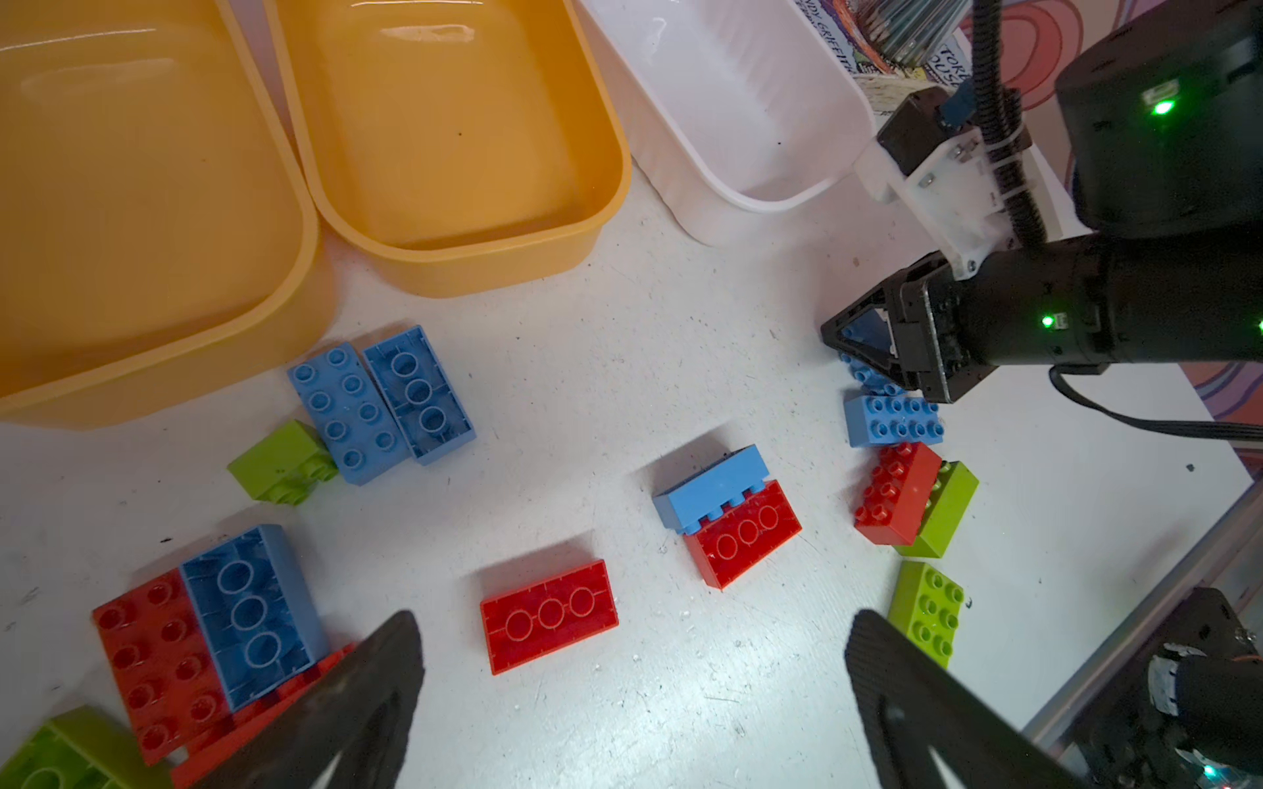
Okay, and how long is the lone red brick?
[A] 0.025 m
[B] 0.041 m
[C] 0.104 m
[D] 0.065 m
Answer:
[D] 0.065 m
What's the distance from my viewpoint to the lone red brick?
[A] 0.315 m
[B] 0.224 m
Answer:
[B] 0.224 m
